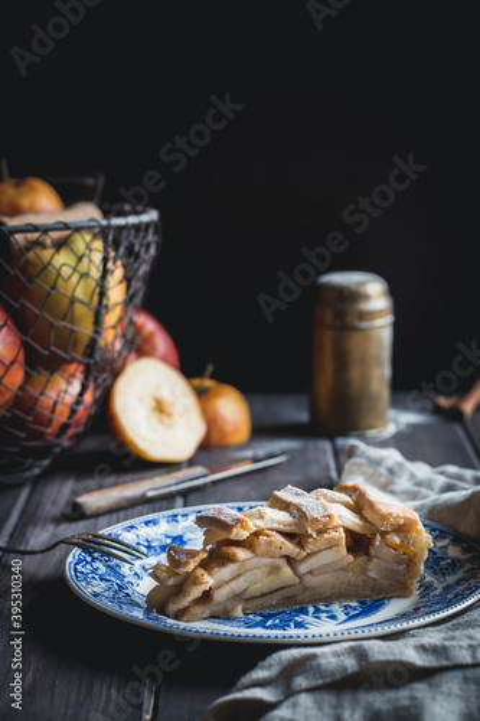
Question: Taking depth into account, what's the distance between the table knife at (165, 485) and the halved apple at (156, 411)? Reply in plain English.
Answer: ~8.9 centimeters

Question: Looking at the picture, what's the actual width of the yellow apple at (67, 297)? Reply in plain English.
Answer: I'd put it at 7.9 centimeters.

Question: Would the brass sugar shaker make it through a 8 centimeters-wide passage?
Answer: Yes

